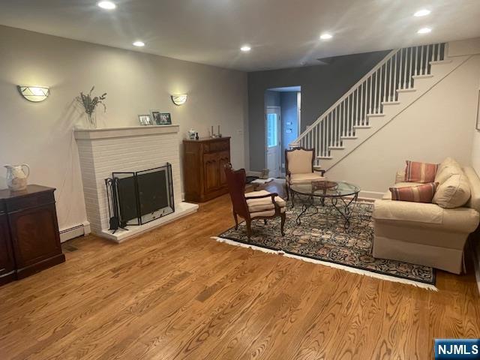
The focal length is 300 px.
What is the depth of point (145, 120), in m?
5.160
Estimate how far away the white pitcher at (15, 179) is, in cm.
339.6
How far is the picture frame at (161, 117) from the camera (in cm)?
540.2
